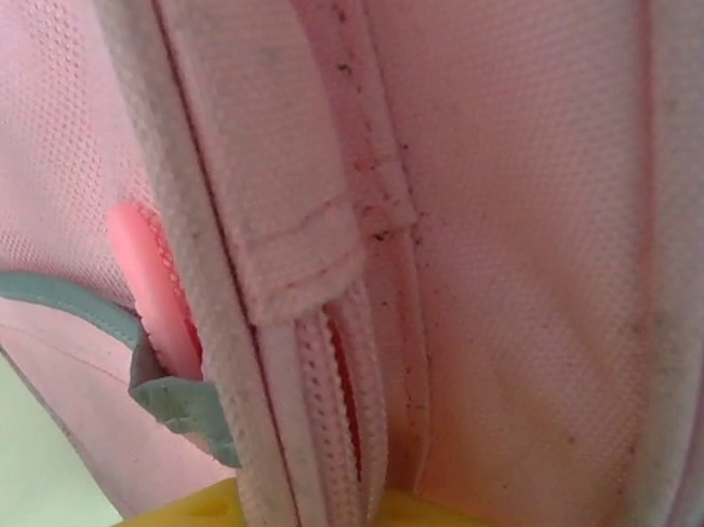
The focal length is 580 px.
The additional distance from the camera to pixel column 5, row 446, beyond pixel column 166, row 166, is 54.3 centimetres.
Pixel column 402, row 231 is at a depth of 7.2 centimetres.
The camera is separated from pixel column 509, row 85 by 5.9 centimetres.
